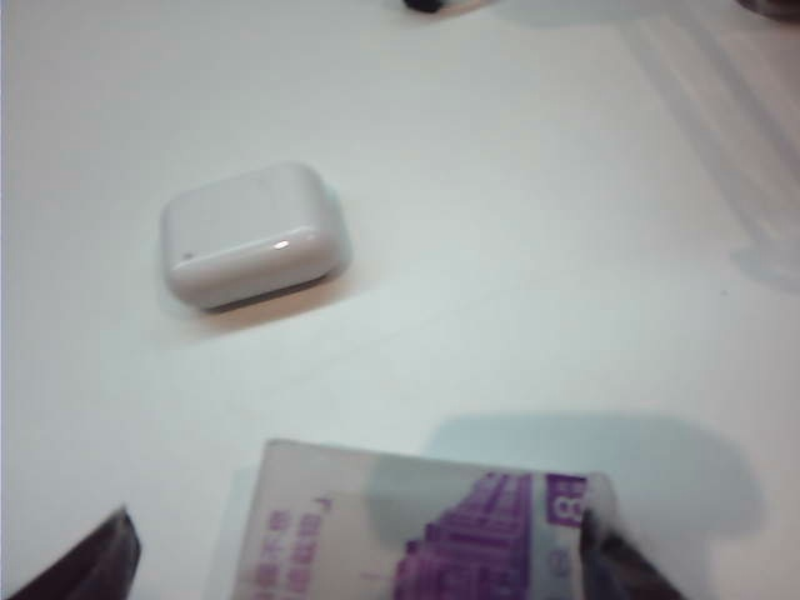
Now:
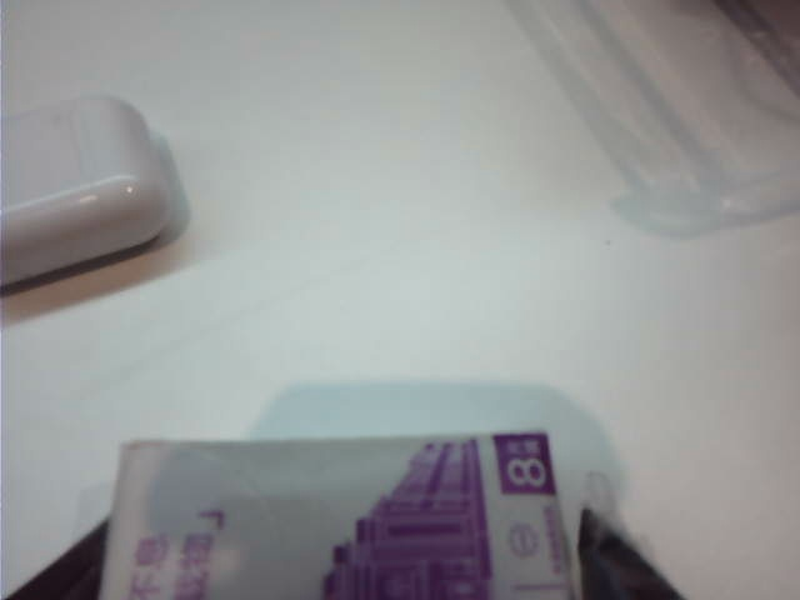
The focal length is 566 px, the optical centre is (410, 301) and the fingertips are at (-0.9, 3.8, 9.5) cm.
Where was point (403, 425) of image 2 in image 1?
[526, 453]
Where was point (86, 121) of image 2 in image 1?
[280, 183]
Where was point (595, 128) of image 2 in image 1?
[721, 180]
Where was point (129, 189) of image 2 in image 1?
[310, 237]
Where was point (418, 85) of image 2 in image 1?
[553, 139]
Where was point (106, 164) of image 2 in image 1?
[294, 217]
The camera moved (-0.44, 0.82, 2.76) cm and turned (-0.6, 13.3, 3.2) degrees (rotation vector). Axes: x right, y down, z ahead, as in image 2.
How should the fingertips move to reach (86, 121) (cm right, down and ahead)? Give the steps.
In image 1: (280, 183)
Lens distortion: small
Corrected for the turn = (280, 183) rotated by (0.6, -13.3, -3.2) degrees = (123, 178)
Parallax in y = 178 - 121 = 57 px
Pixels from centre = 178 - 301 = -123 px
Depth = (focal length × move down - pixels from centre × move ahead) / parallax = (566 × 0.82 - (-123) × 2.76) / 57 = (464.12 - (-339.48)) / 57 = 803.6 / 57 = 14.1 cm
Right of the camera = (x - centre x) × depth / focal length = (86 - 410) × 14.1 / 566 = -8.1 cm
Down from the camera = (y - centre y) × depth / focal length = (121 - 301) × 14.1 / 566 = -4.5 cm
Offset = (right, down, depth) - fingertips = (-8.1, -4.5, 14.1) - (-0.9, 3.8, 9.5) = (-7.2, -8.3, 4.6) cm
Would the fingertips close on that exact spot? no
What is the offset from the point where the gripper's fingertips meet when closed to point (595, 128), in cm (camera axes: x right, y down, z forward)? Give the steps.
In image 1: (721, 180)
Lens distortion: small
Corrected for the turn = (721, 180) rotated by (0.6, -13.3, -3.2) degrees = (561, 173)
Parallax in y = 173 - 128 = 45 px
Pixels from centre = 173 - 301 = -128 px
Depth = (focal length × move down - pixels from centre × move ahead) / parallax = (566 × 0.82 - (-128) × 2.76) / 45 = (464.12 - (-353.28)) / 45 = 817.4 / 45 = 18.2 cm
Right of the camera = (x - centre x) × depth / focal length = (595 - 410) × 18.2 / 566 = 5.9 cm
Down from the camera = (y - centre y) × depth / focal length = (128 - 301) × 18.2 / 566 = -5.6 cm
Offset = (right, down, depth) - fingertips = (5.9, -5.6, 18.2) - (-0.9, 3.8, 9.5) = (6.8, -9.4, 8.7) cm
Would the fingertips close on that exact spot? no
